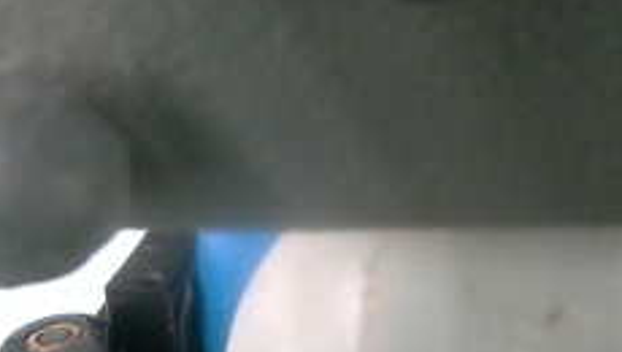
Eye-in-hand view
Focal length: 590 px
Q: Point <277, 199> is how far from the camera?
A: 0.048 m
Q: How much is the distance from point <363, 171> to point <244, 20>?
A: 0.015 m
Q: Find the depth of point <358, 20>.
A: 0.040 m
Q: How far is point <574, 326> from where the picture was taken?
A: 0.055 m
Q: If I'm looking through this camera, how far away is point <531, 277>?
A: 0.055 m
